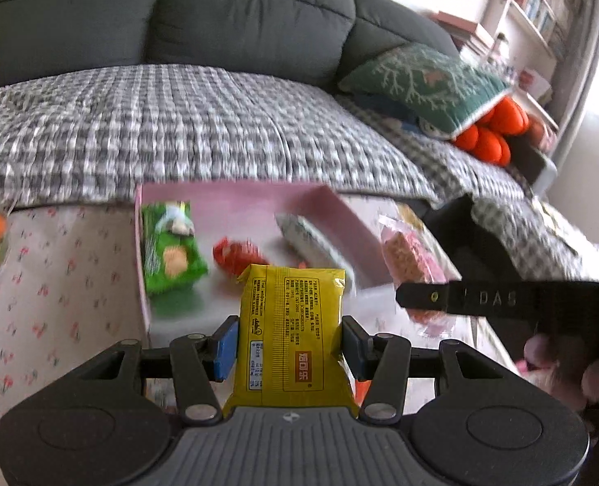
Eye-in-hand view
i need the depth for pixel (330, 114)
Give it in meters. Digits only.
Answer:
0.629
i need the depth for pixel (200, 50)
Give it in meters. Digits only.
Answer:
0.639
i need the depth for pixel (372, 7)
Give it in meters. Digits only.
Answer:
0.799
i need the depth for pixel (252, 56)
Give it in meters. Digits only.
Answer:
0.697
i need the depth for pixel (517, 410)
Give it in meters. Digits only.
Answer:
0.049
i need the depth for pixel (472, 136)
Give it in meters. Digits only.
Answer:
0.758
